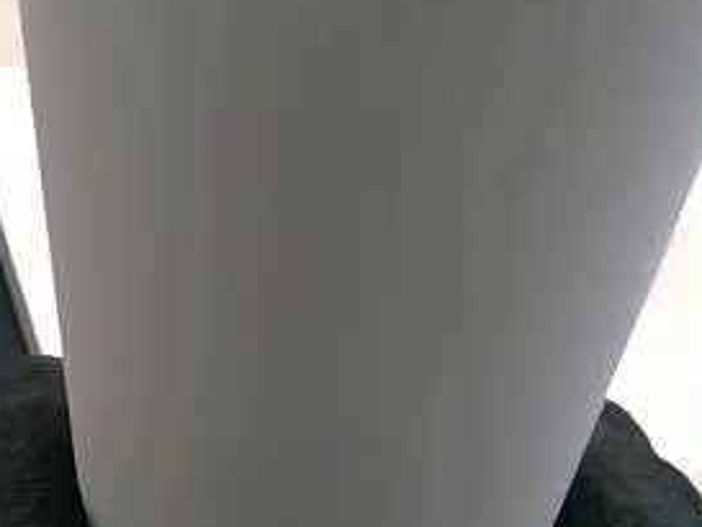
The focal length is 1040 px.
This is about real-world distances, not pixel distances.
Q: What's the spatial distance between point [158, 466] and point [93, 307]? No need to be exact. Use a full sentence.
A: Point [158, 466] and point [93, 307] are 1 centimeter apart.
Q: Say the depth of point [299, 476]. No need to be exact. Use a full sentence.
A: The camera's distance to point [299, 476] comes out to 6 centimeters.
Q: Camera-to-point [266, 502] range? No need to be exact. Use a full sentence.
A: From the lens, point [266, 502] is about 6 centimeters away.
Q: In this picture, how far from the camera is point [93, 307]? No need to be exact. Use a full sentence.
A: The range from the camera to point [93, 307] is 6 centimeters.
